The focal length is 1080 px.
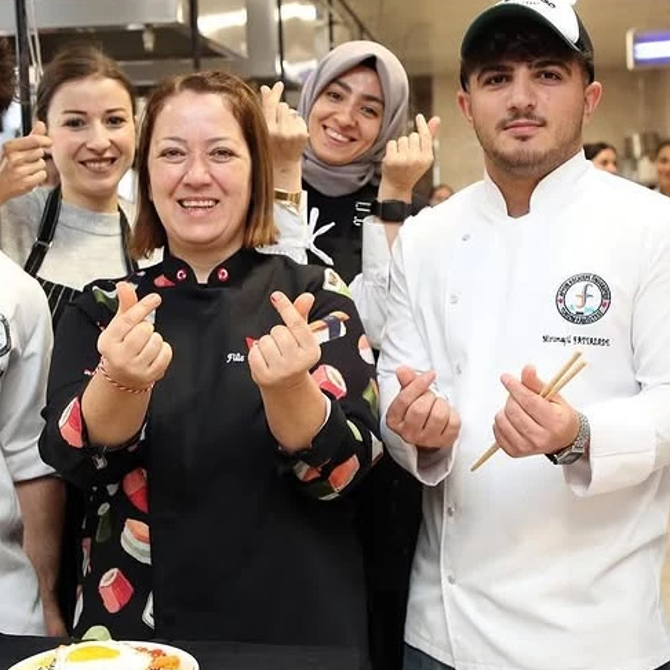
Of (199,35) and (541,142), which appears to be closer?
(541,142)

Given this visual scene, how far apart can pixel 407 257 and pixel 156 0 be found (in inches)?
78.5

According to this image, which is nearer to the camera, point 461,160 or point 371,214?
point 371,214

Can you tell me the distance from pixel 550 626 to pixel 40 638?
2.29ft

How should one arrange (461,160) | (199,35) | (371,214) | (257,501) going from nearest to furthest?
(257,501)
(371,214)
(199,35)
(461,160)

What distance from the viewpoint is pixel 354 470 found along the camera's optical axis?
151 cm

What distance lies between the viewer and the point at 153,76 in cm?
459

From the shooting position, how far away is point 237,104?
1.68 m

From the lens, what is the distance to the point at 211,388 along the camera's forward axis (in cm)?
157

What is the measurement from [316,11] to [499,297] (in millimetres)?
5779

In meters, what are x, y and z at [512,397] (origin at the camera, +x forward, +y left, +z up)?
(1.42, -0.23, -0.08)

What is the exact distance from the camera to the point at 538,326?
159 centimetres

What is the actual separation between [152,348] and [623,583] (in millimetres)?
743

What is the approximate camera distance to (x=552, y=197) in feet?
5.38

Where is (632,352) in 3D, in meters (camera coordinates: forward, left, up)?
(1.57, -0.43, -0.03)

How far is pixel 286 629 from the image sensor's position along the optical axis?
152 centimetres

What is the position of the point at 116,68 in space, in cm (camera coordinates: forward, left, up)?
(256, 52, 63)

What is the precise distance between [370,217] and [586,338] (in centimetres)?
83

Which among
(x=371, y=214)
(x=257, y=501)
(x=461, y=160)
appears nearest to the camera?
(x=257, y=501)

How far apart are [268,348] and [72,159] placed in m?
1.25

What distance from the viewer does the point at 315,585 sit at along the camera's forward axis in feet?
5.04

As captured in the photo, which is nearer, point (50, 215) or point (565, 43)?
point (565, 43)

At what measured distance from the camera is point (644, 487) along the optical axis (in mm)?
1571
